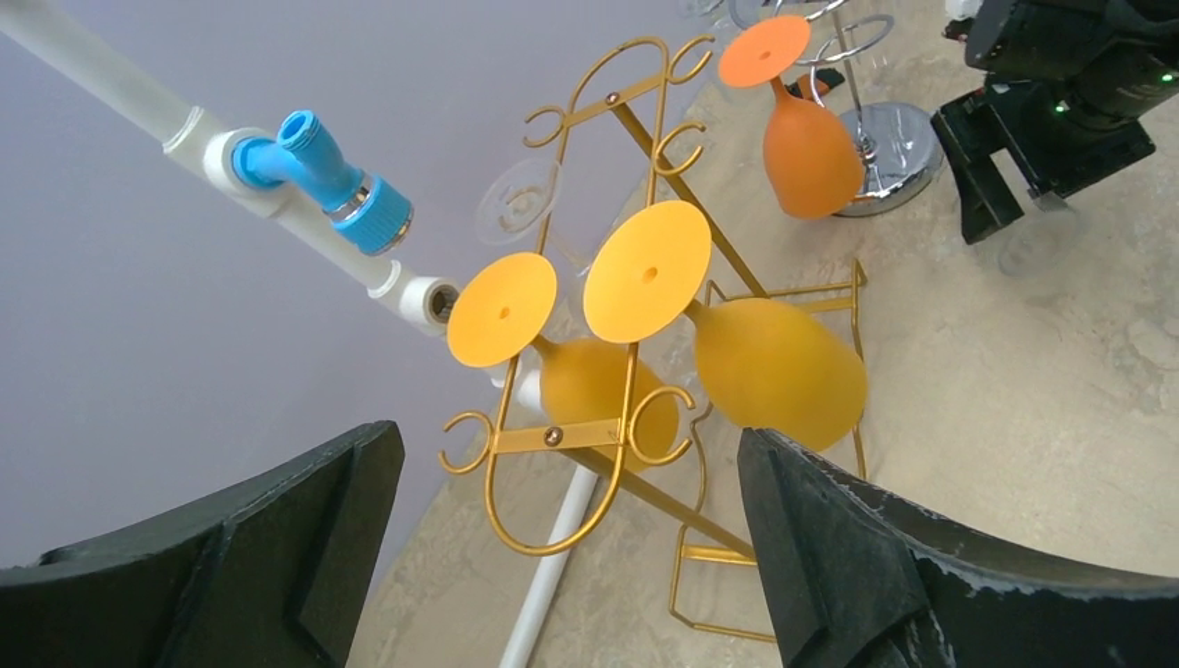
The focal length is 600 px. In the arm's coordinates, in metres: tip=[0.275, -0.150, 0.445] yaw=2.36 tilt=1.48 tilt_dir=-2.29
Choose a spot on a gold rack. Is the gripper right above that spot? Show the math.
Gold rack: pixel (570, 439)
Spot straight below the gripper: (889, 651)
Error right in the image ≈ -0.067 m
Error up in the image ≈ 0.056 m
Image right, in the arm's axes = (cos(yaw), sin(yaw)) = (cos(2.36), sin(2.36)) = (-0.710, 0.704)
Image up, in the arm's axes = (-sin(yaw), cos(yaw)) = (-0.704, -0.710)
Move = error right × image right + error up × image up = -0.067 × (-0.710, 0.704) + 0.056 × (-0.704, -0.710) = (0.008, -0.087) m
Goal = tip + move = (0.275, -0.150) + (0.008, -0.087) = (0.283, -0.237) m
Distance to move = √(0.008² + (-0.087)²) = 0.087 m
Lined up (within 0.02 m)? 0.087 ≥ 0.02, so no
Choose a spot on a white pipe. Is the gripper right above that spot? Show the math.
White pipe: pixel (136, 107)
Spot straight below the gripper: (889, 651)
Error right in the image ≈ -0.225 m
Error up in the image ≈ 0.214 m
Image right, in the arm's axes = (cos(yaw), sin(yaw)) = (cos(2.36), sin(2.36)) = (-0.710, 0.704)
Image up, in the arm's axes = (-sin(yaw), cos(yaw)) = (-0.704, -0.710)
Move = error right × image right + error up × image up = -0.225 × (-0.710, 0.704) + 0.214 × (-0.704, -0.710) = (0.009, -0.310) m
Goal = tip + move = (0.275, -0.150) + (0.009, -0.310) = (0.284, -0.460) m
Distance to move = √(0.009² + (-0.310)²) = 0.310 m
Lined up (within 0.02 m)? 0.310 ≥ 0.02, so no
